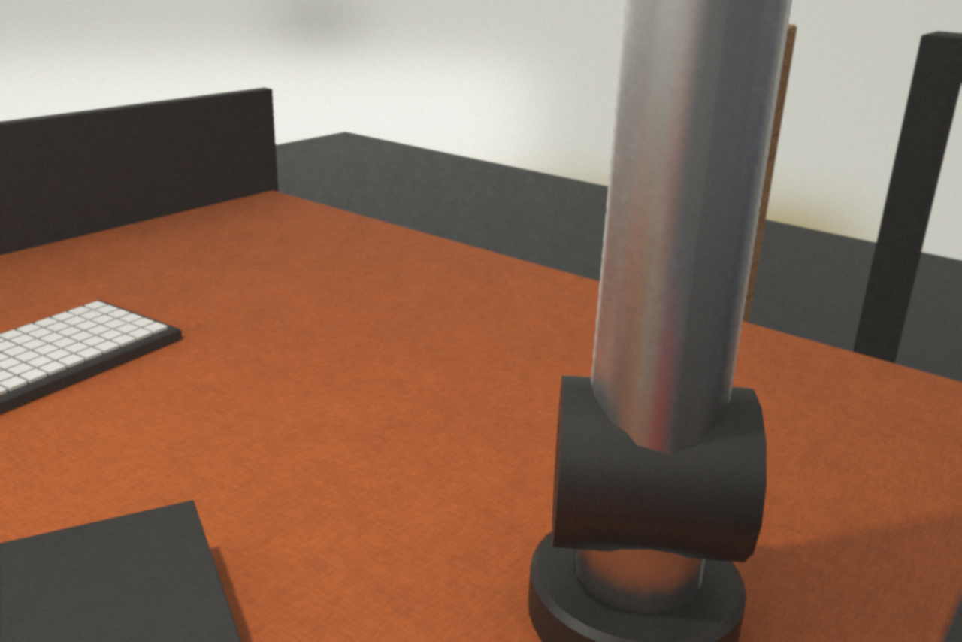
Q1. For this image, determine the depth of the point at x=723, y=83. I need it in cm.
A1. 40.3 cm

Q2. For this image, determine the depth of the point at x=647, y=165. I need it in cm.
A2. 42.7 cm

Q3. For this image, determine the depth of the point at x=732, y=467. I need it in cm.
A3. 47.1 cm

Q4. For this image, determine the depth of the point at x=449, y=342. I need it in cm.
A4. 93.4 cm

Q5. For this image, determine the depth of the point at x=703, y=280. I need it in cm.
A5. 43.9 cm

